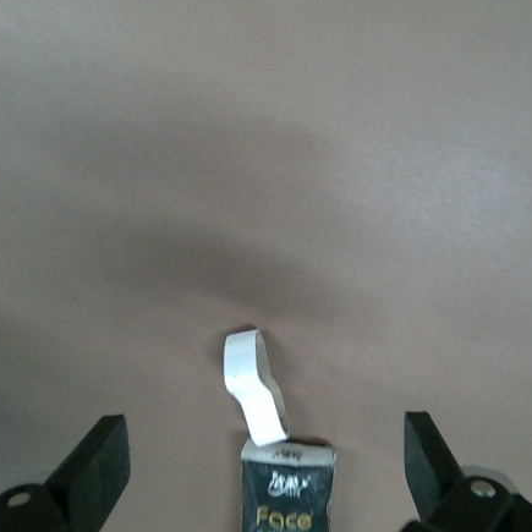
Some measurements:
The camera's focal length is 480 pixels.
length estimate for the scrap (inches): 2.6
width of the scrap (inches): 1.0
the packet depth value (inches): 10.3
